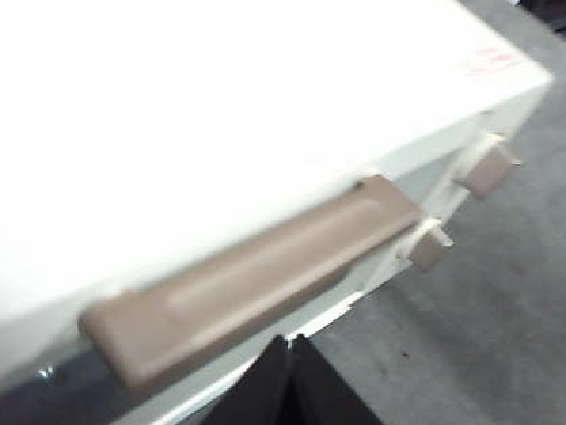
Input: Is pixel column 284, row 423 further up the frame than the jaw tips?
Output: no
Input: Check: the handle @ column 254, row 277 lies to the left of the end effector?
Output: yes
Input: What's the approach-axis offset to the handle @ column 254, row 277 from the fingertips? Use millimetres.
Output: 74 millimetres
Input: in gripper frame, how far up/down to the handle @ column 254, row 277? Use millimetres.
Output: down: 22 millimetres
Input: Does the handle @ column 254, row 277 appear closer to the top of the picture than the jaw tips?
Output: yes
